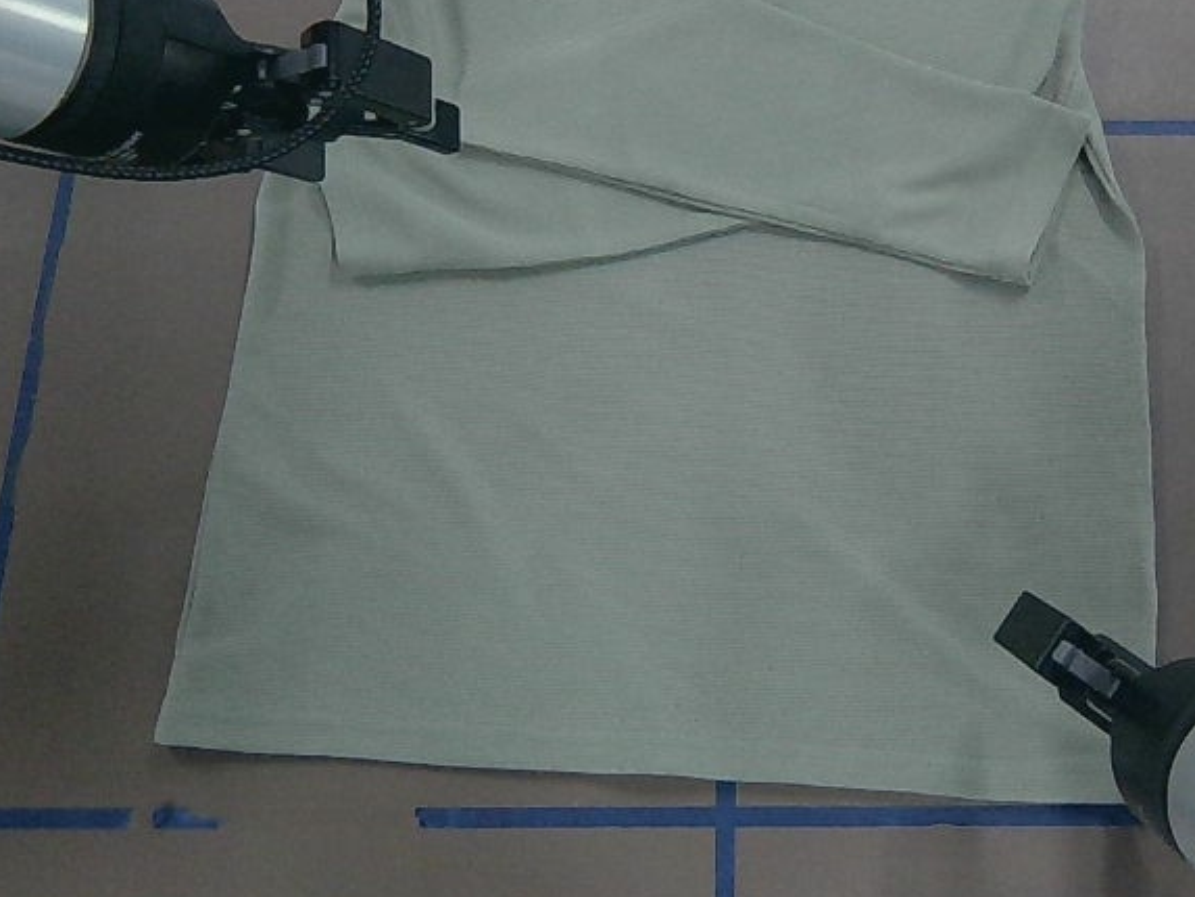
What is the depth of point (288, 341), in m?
0.85
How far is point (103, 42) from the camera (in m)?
0.50
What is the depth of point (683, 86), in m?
0.90
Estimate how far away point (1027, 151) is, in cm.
88.2
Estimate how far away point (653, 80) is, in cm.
90.1
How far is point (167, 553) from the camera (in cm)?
80.0
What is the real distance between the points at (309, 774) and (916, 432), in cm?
37.3
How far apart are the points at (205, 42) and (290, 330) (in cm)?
34.4
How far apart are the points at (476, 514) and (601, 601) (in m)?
0.09
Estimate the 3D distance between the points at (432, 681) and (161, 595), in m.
0.16
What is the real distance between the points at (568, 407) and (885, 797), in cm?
27.3
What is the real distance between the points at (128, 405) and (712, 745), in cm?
38.1
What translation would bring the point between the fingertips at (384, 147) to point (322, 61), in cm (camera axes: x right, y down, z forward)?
0.8, -1.9, -11.9
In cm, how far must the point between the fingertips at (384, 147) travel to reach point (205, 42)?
13.8
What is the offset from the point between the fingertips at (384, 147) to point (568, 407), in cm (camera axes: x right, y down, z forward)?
6.1, 13.1, 16.3
